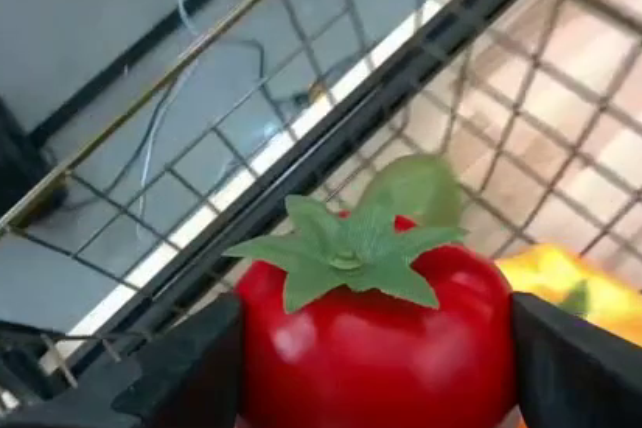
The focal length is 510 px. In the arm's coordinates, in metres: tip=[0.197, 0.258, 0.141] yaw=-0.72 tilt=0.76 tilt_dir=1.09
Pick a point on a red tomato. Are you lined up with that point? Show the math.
Red tomato: pixel (380, 386)
Spot straight below the gripper: (377, 313)
Gap right in the image ≈ 0.002 m
Gap up in the image ≈ -0.016 m
Image right, in the arm's axes = (cos(yaw), sin(yaw)) = (cos(-0.72), sin(-0.72)) = (0.752, -0.659)
Image up, in the arm's axes = (-sin(yaw), cos(yaw)) = (0.659, 0.752)
Move = gap right · image right + gap up · image up = 0.002 · (0.752, -0.659) + (-0.016) · (0.659, 0.752) = (-0.009, -0.013) m
New position = tip + move = (0.197, 0.258) + (-0.009, -0.013) = (0.188, 0.245) m
Length of the move = √((-0.009)² + (-0.013)²) = 0.016 m
Lined up (within 0.02 m)? 0.016 < 0.02, so yes
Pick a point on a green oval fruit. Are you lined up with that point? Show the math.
Green oval fruit: pixel (417, 179)
Spot straight below the gripper: (377, 313)
Gap right in the image ≈ 0.008 m
Gap up in the image ≈ 0.082 m
Image right, in the arm's axes = (cos(yaw), sin(yaw)) = (cos(-0.72), sin(-0.72)) = (0.752, -0.659)
Image up, in the arm's axes = (-sin(yaw), cos(yaw)) = (0.659, 0.752)
Move = gap right · image right + gap up · image up = 0.008 · (0.752, -0.659) + 0.082 · (0.659, 0.752) = (0.060, 0.056) m
New position = tip + move = (0.197, 0.258) + (0.060, 0.056) = (0.257, 0.314) m
Length of the move = √(0.060² + 0.056²) = 0.082 m
Lined up (within 0.02 m)? 0.082 ≥ 0.02, so no
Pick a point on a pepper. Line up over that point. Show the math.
Pepper: pixel (546, 273)
Spot straight below the gripper: (377, 313)
Gap right in the image ≈ 0.053 m
Gap up in the image ≈ 0.031 m
Image right, in the arm's axes = (cos(yaw), sin(yaw)) = (cos(-0.72), sin(-0.72)) = (0.752, -0.659)
Image up, in the arm's axes = (-sin(yaw), cos(yaw)) = (0.659, 0.752)
Move = gap right · image right + gap up · image up = 0.053 · (0.752, -0.659) + 0.031 · (0.659, 0.752) = (0.060, -0.012) m
New position = tip + move = (0.197, 0.258) + (0.060, -0.012) = (0.257, 0.246) m
Length of the move = √(0.060² + (-0.012)²) = 0.061 m
Lined up to begin with (within 0.02 m)? 0.061 ≥ 0.02, so no
